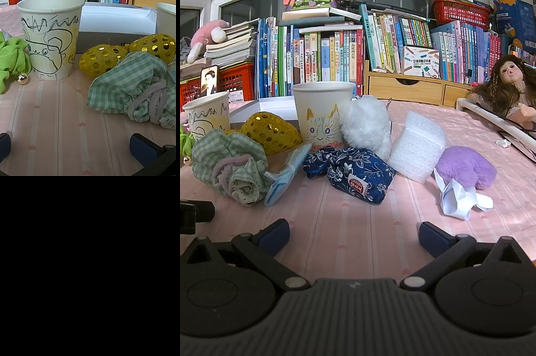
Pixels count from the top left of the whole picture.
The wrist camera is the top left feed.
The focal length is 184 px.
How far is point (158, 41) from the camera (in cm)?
16.0
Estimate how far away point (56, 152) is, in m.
0.145
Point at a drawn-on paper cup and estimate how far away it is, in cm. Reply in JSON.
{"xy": [52, 37], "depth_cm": 18.1}
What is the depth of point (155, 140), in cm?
15.2
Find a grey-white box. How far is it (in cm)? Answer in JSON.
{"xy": [115, 20], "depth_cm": 40.3}
